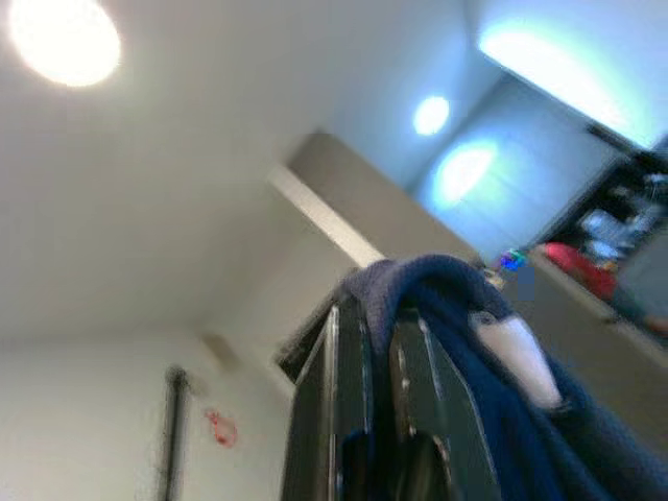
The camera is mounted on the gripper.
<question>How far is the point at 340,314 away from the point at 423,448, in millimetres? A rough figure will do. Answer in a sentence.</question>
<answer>A straight line from the point at 340,314 to the point at 423,448 would be 30 millimeters long.</answer>
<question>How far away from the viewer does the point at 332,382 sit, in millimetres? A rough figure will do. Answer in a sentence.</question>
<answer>The z-distance from the camera to the point at 332,382 is 73 millimeters.</answer>
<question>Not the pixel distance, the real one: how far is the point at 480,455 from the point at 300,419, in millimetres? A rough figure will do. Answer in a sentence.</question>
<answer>The distance separating the point at 480,455 and the point at 300,419 is roughly 29 millimeters.</answer>
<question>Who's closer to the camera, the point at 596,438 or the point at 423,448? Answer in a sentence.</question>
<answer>Between the point at 596,438 and the point at 423,448, the one that comes first in depth is the point at 423,448.</answer>
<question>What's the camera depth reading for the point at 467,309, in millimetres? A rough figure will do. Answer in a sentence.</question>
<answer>From where the picture was taken, the point at 467,309 is about 101 millimeters away.</answer>
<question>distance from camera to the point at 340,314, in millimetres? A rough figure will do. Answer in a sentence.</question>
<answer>From the look of it, the point at 340,314 is 87 millimeters from the camera.</answer>
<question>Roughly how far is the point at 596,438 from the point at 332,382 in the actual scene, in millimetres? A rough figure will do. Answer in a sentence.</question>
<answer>The point at 596,438 and the point at 332,382 sit about 73 millimeters from each other.</answer>
